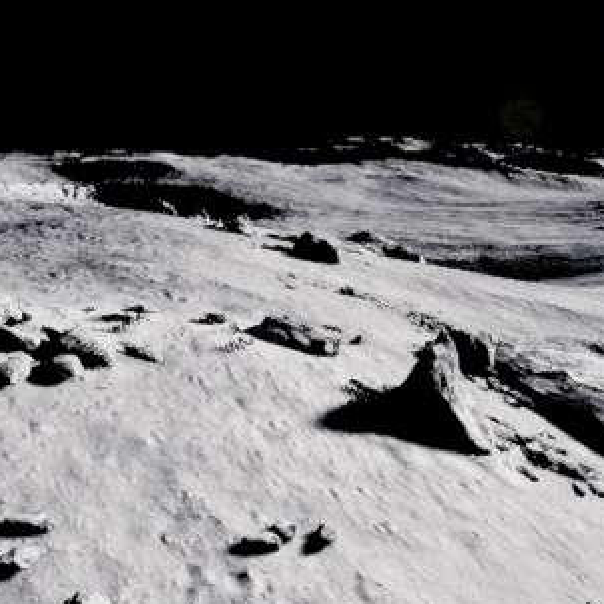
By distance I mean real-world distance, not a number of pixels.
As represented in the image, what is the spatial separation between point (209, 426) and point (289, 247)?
5755 centimetres

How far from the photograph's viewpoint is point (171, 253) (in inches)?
1989

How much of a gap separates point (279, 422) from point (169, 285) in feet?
70.7

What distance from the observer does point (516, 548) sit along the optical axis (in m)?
14.7

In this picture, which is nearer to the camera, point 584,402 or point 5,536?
point 5,536

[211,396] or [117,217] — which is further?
[117,217]

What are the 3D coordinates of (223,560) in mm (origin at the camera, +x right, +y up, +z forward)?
(-1206, -4394, 12237)

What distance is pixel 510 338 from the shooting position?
48053mm

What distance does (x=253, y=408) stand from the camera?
18224 mm

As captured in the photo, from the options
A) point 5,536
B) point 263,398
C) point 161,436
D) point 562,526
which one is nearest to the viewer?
point 5,536

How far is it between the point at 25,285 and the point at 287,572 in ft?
87.9

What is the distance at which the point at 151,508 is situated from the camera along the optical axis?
13116 millimetres

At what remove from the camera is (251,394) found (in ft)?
62.5

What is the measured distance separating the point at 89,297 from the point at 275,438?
18095mm

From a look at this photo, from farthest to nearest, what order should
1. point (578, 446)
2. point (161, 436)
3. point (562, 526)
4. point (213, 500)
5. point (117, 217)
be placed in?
point (117, 217) → point (578, 446) → point (562, 526) → point (161, 436) → point (213, 500)

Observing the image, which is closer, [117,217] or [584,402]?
[584,402]

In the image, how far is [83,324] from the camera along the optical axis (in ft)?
73.7

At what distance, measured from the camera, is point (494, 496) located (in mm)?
17172

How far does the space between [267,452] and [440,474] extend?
471 centimetres

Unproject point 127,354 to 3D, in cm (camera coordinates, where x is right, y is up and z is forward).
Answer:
(-473, -135, 1962)

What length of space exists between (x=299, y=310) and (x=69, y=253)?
19171mm

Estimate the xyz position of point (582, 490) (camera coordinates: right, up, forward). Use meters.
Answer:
(8.66, -5.74, 19.41)

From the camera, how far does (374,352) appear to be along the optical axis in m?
30.4
